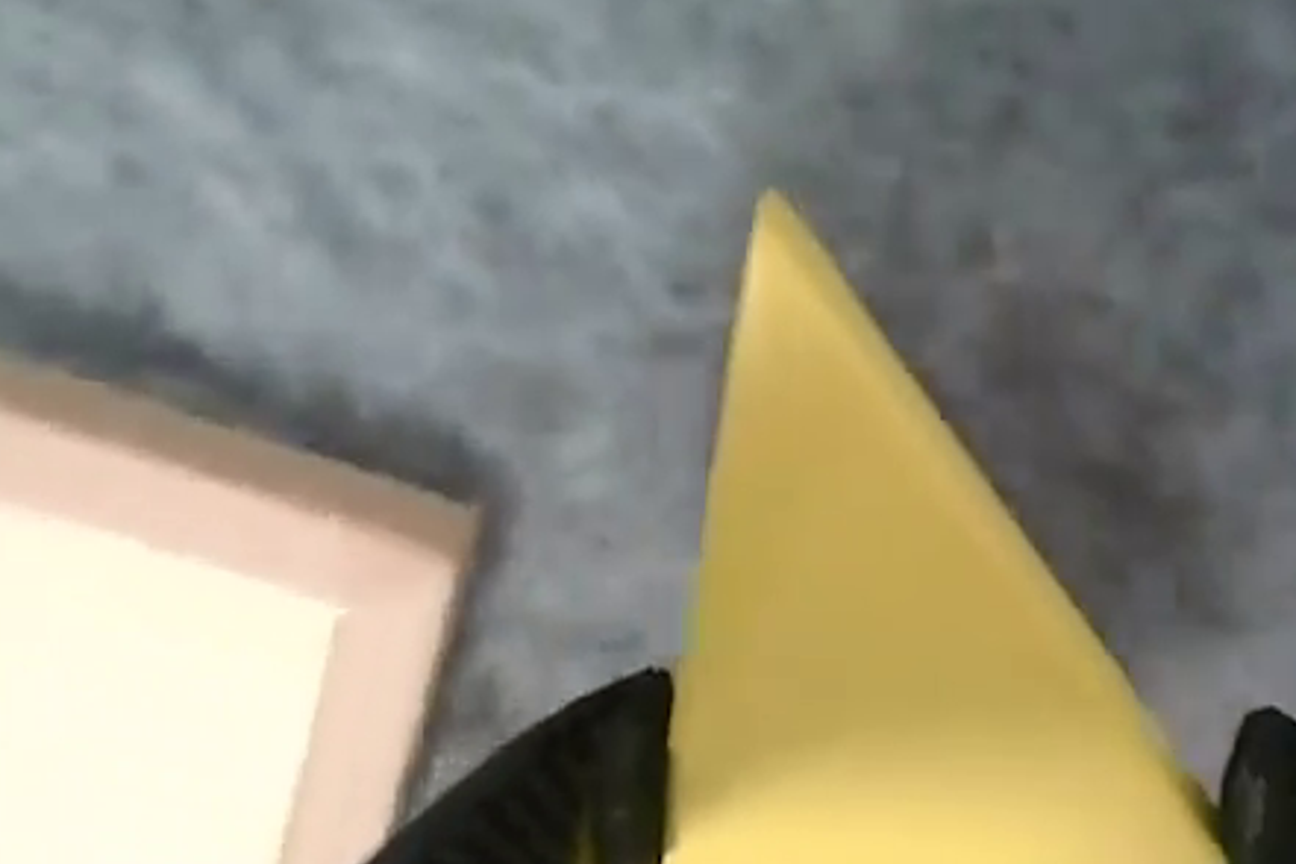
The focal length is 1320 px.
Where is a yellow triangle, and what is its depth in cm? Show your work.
Pixel: (927, 786)
Edge pixels: (682, 658), (1152, 733)
Apparent size = sqrt((1152 - 682)^2 + (733 - 658)^2) = 476 px
Actual size ≈ 4.0 cm
Distance from the camera = focal length * actual size / apparent size = 1320 * 4.0 / 476 = 11.1 cm
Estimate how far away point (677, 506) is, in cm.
12.7
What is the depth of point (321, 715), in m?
0.129
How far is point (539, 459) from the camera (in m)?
0.124
